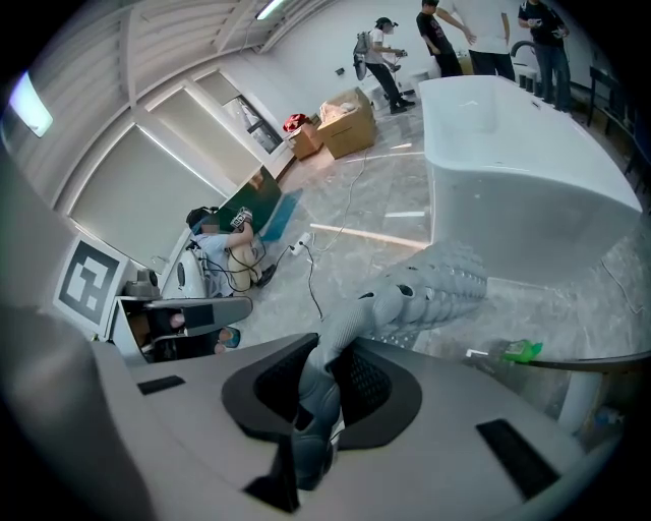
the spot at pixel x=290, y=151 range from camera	286 cm
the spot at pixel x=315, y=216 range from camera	148 cm
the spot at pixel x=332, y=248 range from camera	116 cm
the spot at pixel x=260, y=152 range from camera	248 cm
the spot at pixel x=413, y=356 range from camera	7 cm
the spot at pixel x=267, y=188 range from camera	206 cm
